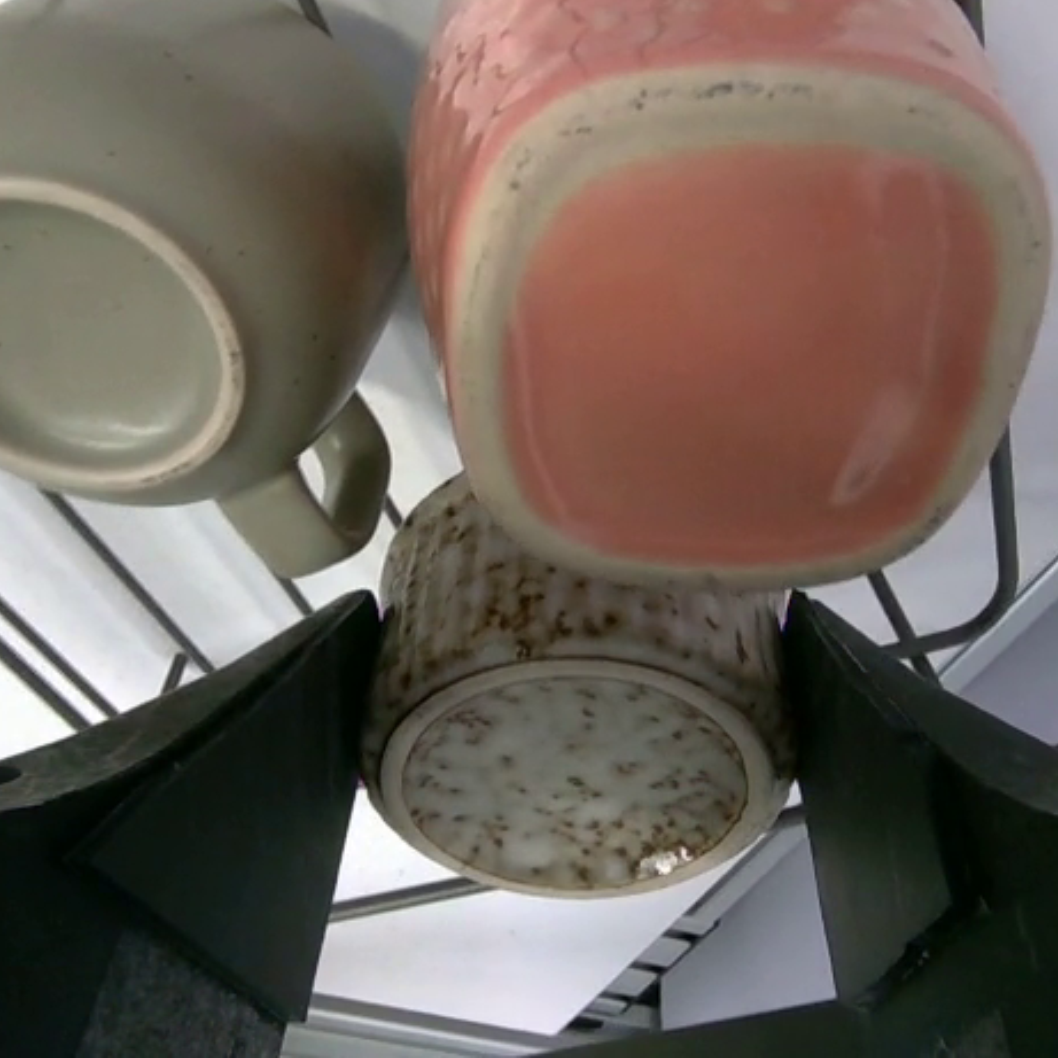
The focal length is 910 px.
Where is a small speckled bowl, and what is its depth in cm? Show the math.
Pixel: (577, 735)
Edges: (383, 645), (784, 799)
Span in the image = sqrt((784 - 383)**2 + (799 - 645)**2) = 430 px
Physical span ~ 6.1 cm
Depth = focal length * physical span / span in the image = 910 * 6.1 / 430 = 12.9 cm
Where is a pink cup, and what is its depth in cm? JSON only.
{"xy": [728, 207], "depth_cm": 5.8}
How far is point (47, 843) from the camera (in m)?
0.06
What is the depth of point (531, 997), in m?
0.37
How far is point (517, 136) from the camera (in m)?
0.06
